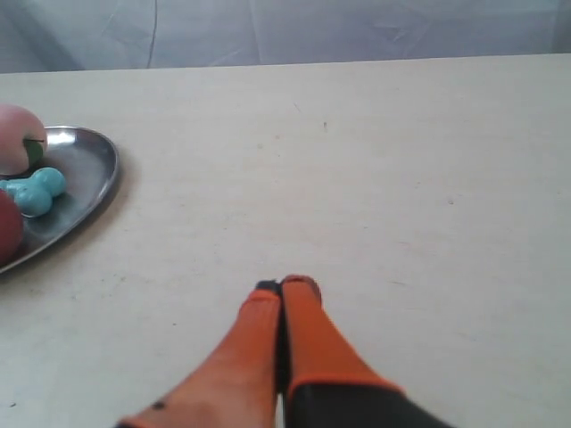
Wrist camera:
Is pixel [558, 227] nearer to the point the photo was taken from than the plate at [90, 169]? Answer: yes
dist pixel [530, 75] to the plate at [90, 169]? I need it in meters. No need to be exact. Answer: Approximately 0.54 meters.
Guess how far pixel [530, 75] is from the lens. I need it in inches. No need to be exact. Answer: Approximately 22 inches.
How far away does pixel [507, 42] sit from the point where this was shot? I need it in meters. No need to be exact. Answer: Pixel [507, 42] sits about 0.69 meters away.
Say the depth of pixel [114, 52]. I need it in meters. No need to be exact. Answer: It's roughly 0.87 meters from the lens.
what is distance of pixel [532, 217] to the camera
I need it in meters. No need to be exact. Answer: Its depth is about 0.36 meters.
